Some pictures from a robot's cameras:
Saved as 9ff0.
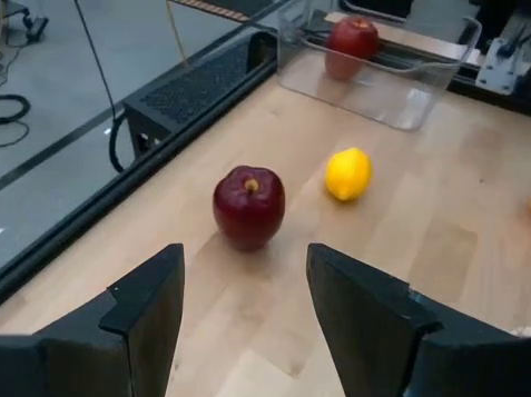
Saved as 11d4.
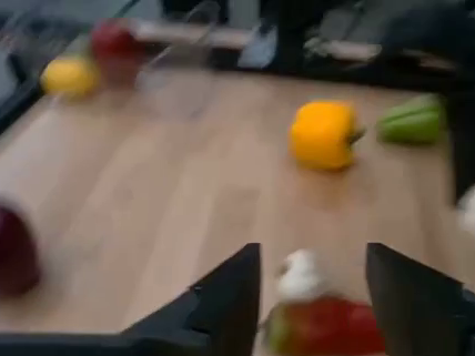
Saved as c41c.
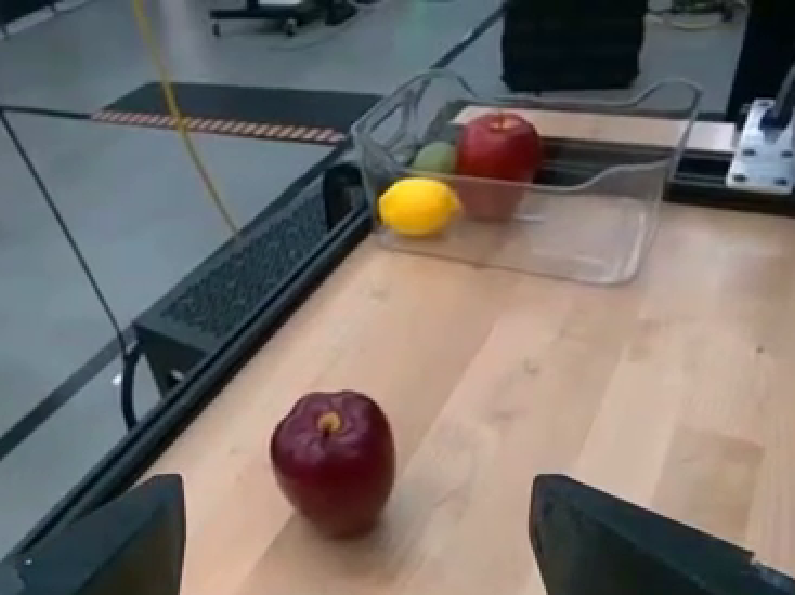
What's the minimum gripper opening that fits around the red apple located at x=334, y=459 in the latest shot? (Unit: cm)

6.8 cm

